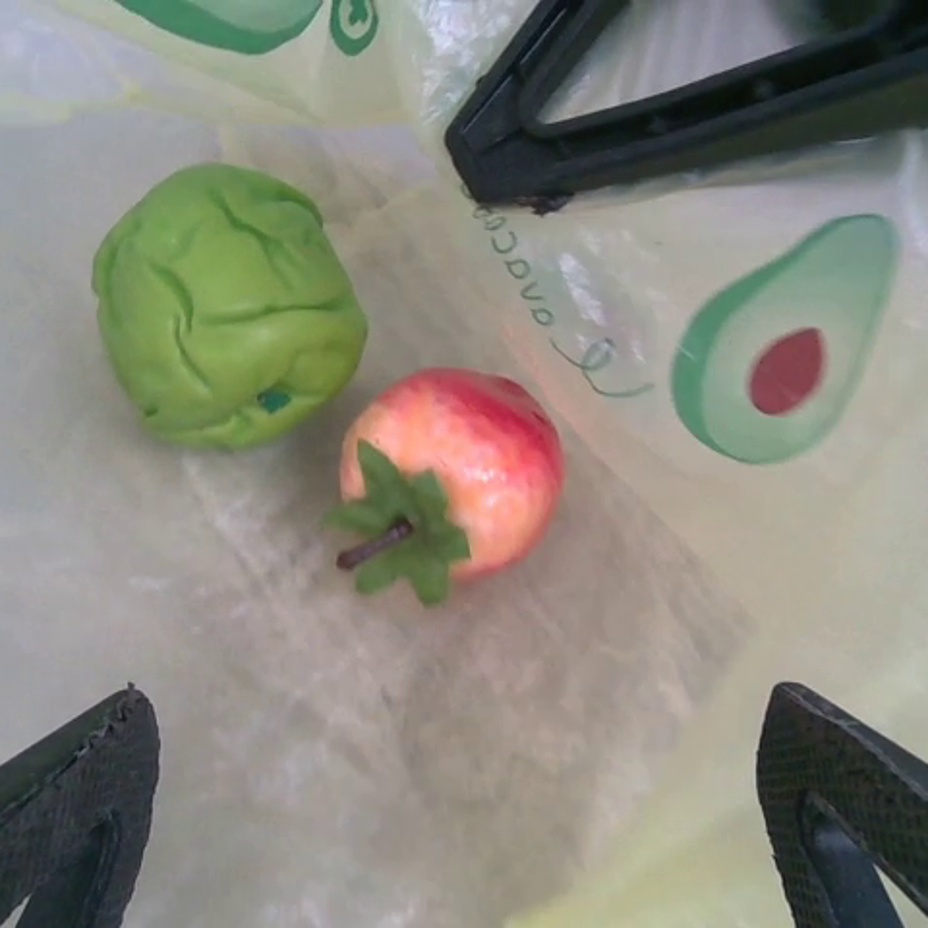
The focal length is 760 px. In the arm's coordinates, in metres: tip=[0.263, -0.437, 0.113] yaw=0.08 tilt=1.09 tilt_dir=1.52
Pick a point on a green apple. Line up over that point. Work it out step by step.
Green apple: pixel (229, 306)
Where the gripper would land: (354, 843)
Gap right in the image ≈ -0.044 m
Gap up in the image ≈ 0.104 m
Image right, in the arm's axes = (cos(yaw), sin(yaw)) = (cos(0.08), sin(0.08)) = (0.997, 0.080)
Image up, in the arm's axes = (-sin(yaw), cos(yaw)) = (-0.080, 0.997)
Move = gap right · image right + gap up · image up = -0.044 · (0.997, 0.080) + 0.104 · (-0.080, 0.997) = (-0.052, 0.100) m
Goal = tip + move = (0.263, -0.437) + (-0.052, 0.100) = (0.211, -0.337) m
Length of the move = √((-0.052)² + 0.100²) = 0.113 m
Lined up to begin with (within 0.02 m)? 0.113 ≥ 0.02, so no
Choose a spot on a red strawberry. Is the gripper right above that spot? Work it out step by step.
Red strawberry: pixel (451, 476)
Where the gripper would land: (354, 843)
Gap right in the image ≈ 0.013 m
Gap up in the image ≈ 0.073 m
Image right, in the arm's axes = (cos(yaw), sin(yaw)) = (cos(0.08), sin(0.08)) = (0.997, 0.080)
Image up, in the arm's axes = (-sin(yaw), cos(yaw)) = (-0.080, 0.997)
Move = gap right · image right + gap up · image up = 0.013 · (0.997, 0.080) + 0.073 · (-0.080, 0.997) = (0.007, 0.074) m
Goal = tip + move = (0.263, -0.437) + (0.007, 0.074) = (0.270, -0.363) m
Length of the move = √(0.007² + 0.074²) = 0.074 m
Lined up (within 0.02 m)? 0.074 ≥ 0.02, so no
